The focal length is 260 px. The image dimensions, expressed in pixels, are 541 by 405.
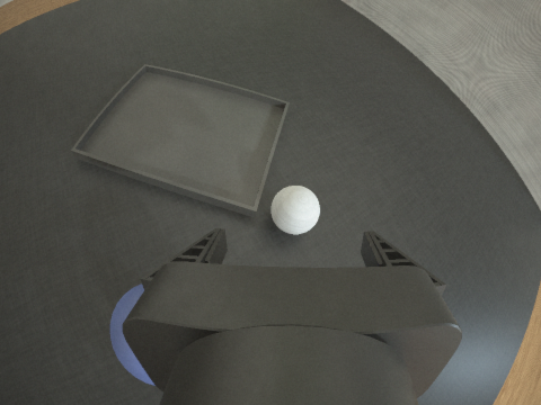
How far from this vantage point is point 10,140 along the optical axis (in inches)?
7.73

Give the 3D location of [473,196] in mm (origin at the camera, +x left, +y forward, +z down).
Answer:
(-309, 316, -10)

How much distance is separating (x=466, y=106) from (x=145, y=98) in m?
0.648

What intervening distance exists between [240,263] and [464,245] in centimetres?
27.6

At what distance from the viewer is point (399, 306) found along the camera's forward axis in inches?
2.15

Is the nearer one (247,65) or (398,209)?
(398,209)

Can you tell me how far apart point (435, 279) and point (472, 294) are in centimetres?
24.7

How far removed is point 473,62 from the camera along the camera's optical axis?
0.407 metres

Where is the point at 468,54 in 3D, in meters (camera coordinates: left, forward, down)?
(-0.443, 0.409, -0.341)

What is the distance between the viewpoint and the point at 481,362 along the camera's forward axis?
19.3cm

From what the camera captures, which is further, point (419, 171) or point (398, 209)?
point (419, 171)

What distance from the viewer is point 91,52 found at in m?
0.286

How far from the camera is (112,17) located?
0.341 meters

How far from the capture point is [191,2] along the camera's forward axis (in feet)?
1.333

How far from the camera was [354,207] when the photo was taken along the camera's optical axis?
25.2cm

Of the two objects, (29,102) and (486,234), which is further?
(486,234)

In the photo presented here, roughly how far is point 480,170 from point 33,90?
0.714 meters
